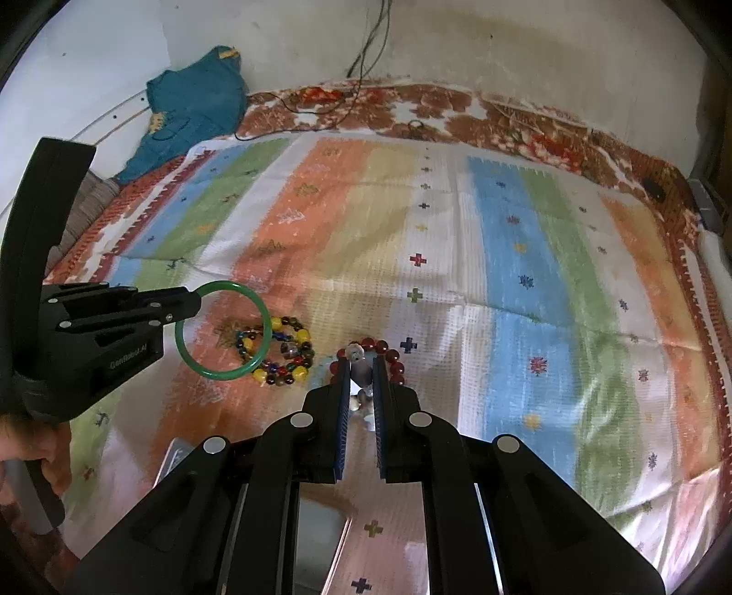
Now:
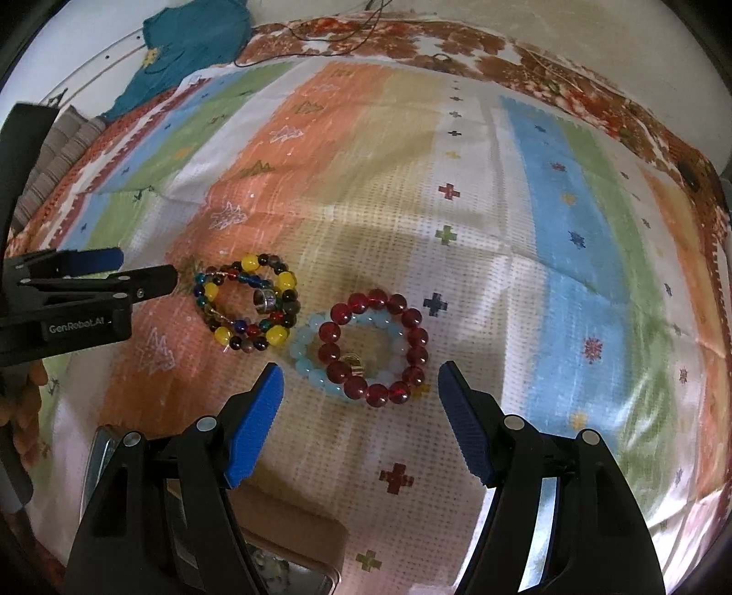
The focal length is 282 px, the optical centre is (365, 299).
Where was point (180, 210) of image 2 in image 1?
[211, 280]
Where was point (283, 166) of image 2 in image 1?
[292, 246]
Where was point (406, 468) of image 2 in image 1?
hidden
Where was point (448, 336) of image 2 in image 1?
[418, 366]
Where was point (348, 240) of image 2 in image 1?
[345, 305]
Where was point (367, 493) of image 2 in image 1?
[368, 478]
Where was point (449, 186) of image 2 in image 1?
[418, 255]
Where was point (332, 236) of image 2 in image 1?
[333, 302]
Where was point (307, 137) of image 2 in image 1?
[308, 219]
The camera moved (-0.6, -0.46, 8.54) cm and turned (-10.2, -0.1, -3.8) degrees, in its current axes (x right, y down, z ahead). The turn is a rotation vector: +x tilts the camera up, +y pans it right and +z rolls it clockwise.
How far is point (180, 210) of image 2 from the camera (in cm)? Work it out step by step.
Same point in image 1: (211, 280)
Lens distortion: too large to triangulate
Depth by eye ≈ 22.8 cm
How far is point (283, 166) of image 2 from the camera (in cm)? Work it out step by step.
Same point in image 1: (292, 246)
Lens distortion: too large to triangulate
Depth by eye ≈ 24.9 cm
